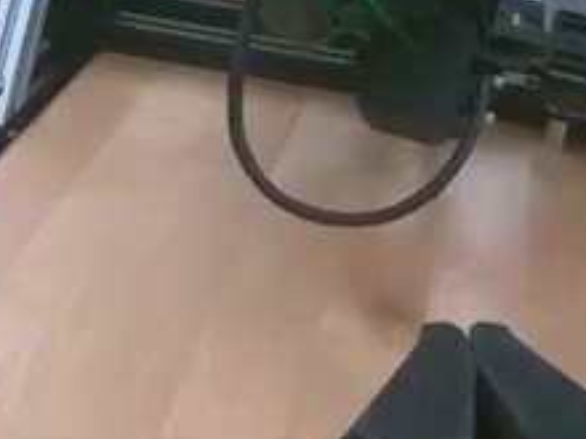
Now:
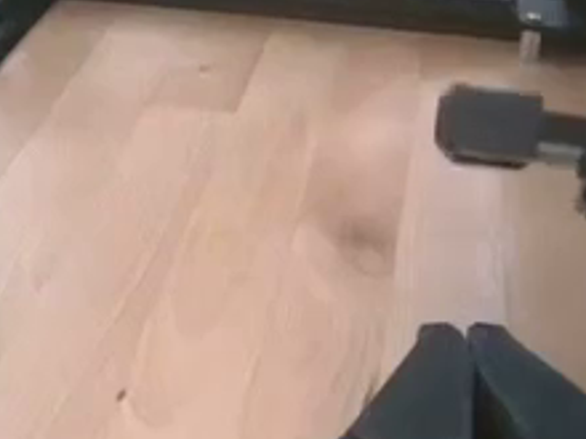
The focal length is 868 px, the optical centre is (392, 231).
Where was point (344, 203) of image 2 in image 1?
[376, 279]
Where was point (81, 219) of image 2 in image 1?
[117, 273]
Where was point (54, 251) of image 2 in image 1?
[90, 303]
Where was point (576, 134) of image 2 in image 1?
moved
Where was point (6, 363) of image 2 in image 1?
[40, 412]
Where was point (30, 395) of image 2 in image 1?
out of view
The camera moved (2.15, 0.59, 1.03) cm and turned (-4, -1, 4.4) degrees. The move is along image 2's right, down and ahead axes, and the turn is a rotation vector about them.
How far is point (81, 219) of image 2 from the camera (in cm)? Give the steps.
In image 1: (117, 273)
Lens distortion: small
Without the rotation = (117, 273) rotated by (4, 1, -4.4) degrees = (136, 233)
Shift in x = 136 − 81 = 55 px
Pixels from centre = 136 − 392 = -256 px
Depth = (focal length × move right − pixels from centre × move ahead) ÷ shift = (868 × 2.15 − (-256) × 1.03) ÷ 55 = (1866.2 − (-263.68)) ÷ 55 = 2129.88 ÷ 55 = 38.7 cm
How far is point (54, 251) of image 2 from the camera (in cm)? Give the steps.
In image 1: (90, 303)
Lens distortion: small
Without the rotation = (90, 303) rotated by (4, 1, -4.4) degrees = (112, 264)
Shift in x = 112 − 54 = 58 px
Pixels from centre = 112 − 392 = -280 px
Depth = (focal length × move right − pixels from centre × move ahead) ÷ shift = (868 × 2.15 − (-280) × 1.03) ÷ 58 = (1866.2 − (-288.4)) ÷ 58 = 2154.6 ÷ 58 = 37.1 cm
